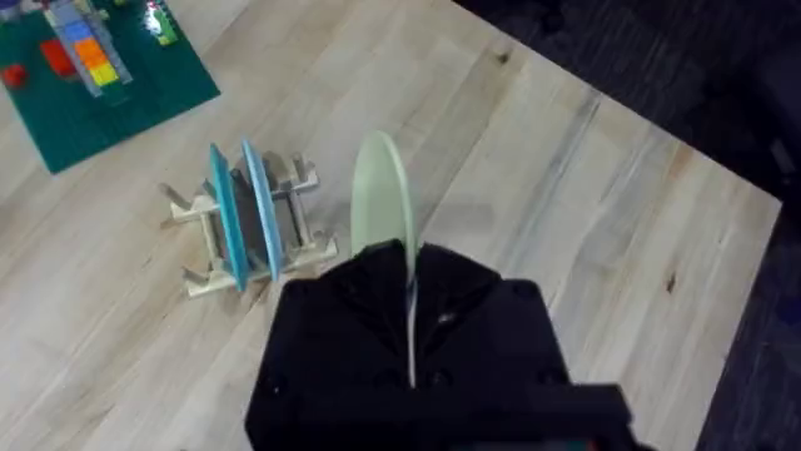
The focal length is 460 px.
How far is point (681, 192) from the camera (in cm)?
47.9
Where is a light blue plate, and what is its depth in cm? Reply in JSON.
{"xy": [270, 231], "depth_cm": 30.8}
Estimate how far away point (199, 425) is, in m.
0.368
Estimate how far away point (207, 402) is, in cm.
37.2
